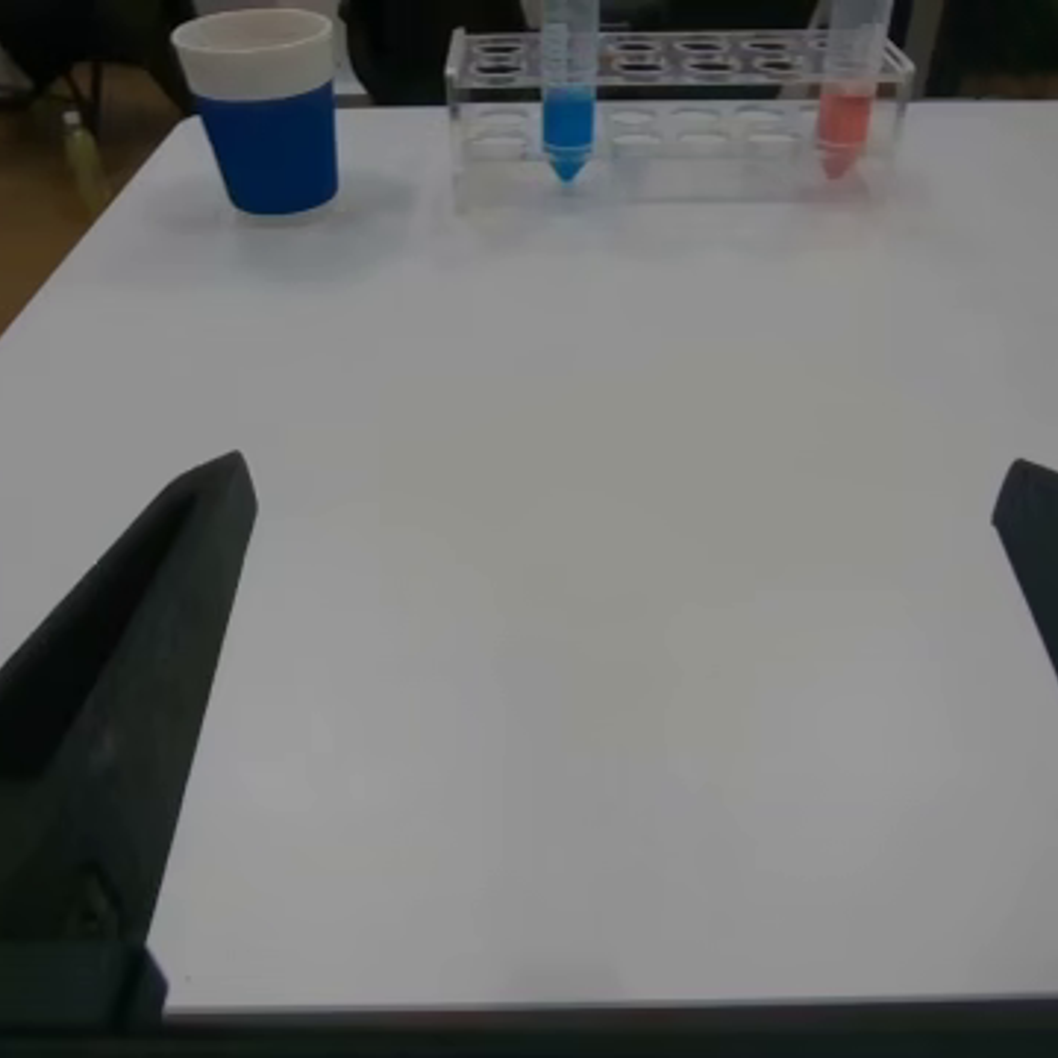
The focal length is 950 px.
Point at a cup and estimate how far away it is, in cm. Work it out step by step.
Position in the image: (257, 54)
Edges: (200, 114), (332, 111)
Size in the image = sqrt((332 - 200)^2 + (114 - 111)^2) = 132 px
True size: about 6.4 cm
Depth = focal length * true size / size in the image = 950 * 6.4 / 132 = 46.1 cm
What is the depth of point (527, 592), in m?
0.302
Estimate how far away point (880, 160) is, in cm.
56.0
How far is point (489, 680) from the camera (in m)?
0.276
